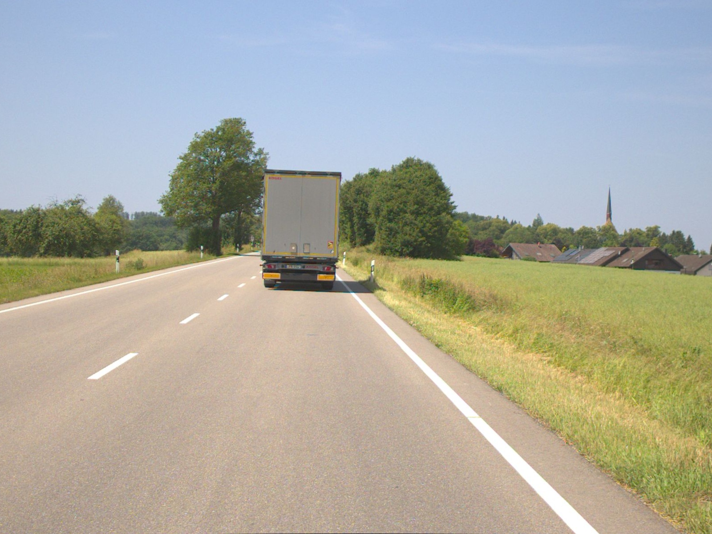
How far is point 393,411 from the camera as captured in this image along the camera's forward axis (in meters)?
14.1

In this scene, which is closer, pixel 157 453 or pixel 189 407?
pixel 157 453

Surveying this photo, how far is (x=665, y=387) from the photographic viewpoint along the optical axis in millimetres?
18527

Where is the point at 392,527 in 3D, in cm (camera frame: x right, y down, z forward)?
(20, 142, 835)

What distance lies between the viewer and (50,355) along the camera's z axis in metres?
19.7

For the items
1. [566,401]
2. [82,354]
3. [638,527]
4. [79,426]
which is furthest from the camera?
[82,354]

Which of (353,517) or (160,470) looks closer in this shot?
(353,517)

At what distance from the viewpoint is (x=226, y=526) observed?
8.32 meters

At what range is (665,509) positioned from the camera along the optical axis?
905 cm

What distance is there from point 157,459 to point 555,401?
5.37 metres

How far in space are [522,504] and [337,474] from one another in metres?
1.57

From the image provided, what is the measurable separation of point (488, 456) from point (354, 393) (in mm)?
4724

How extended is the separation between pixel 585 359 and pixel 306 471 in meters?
13.8

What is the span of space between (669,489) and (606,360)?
14379 millimetres

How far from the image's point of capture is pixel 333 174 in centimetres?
4974

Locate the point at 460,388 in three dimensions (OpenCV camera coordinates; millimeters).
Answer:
(1132, 1305, 16466)

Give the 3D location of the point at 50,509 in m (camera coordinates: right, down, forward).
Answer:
(-1.73, 1.36, 8.62)

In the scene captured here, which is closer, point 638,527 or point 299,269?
point 638,527

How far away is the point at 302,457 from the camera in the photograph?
10898 mm

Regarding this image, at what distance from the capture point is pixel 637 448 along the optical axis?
37.6 feet

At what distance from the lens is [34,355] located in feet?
65.6

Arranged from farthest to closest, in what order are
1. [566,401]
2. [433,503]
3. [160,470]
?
[566,401]
[160,470]
[433,503]

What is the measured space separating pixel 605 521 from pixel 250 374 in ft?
31.3
